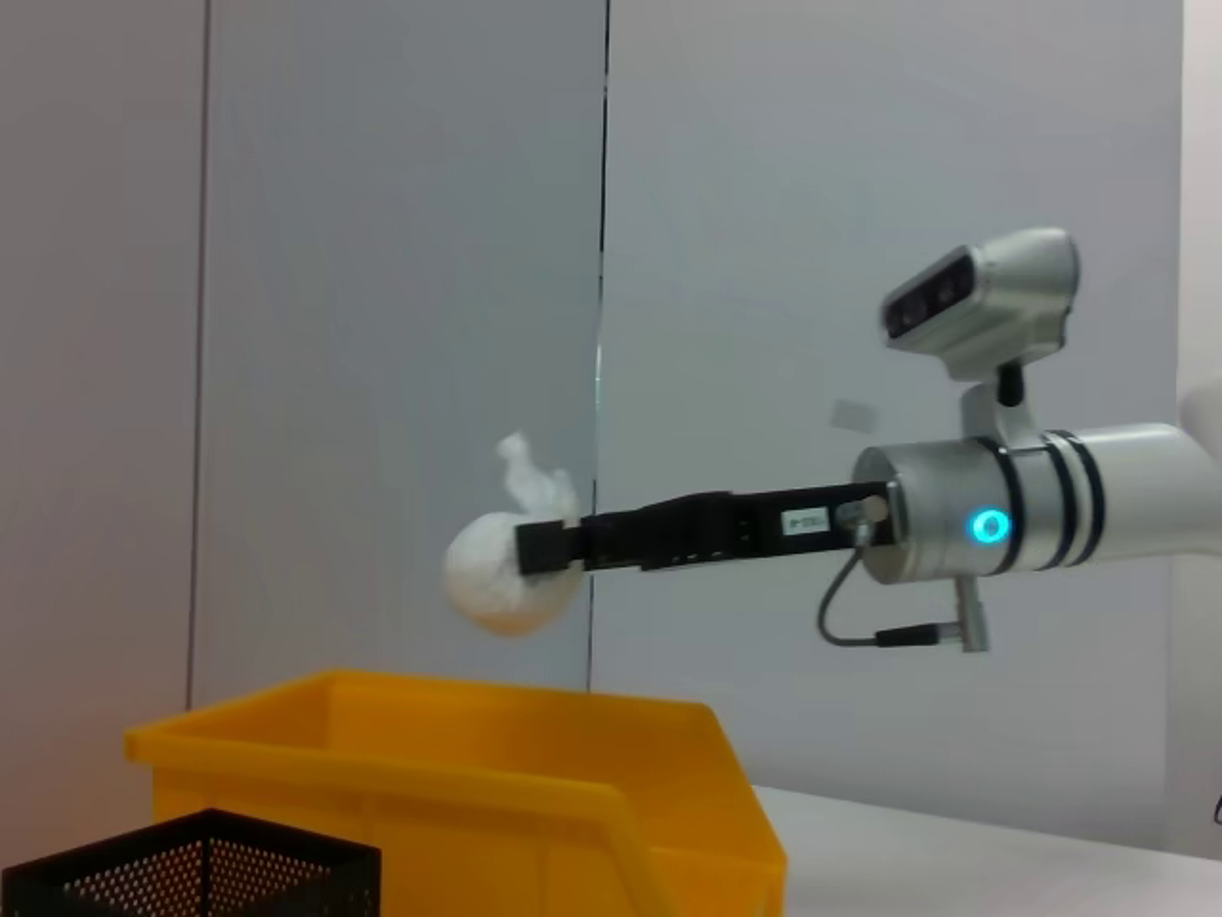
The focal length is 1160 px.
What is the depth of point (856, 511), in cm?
45.7
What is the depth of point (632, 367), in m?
0.895
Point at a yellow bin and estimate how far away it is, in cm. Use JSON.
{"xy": [506, 801], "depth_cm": 37.4}
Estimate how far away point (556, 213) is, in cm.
84.3
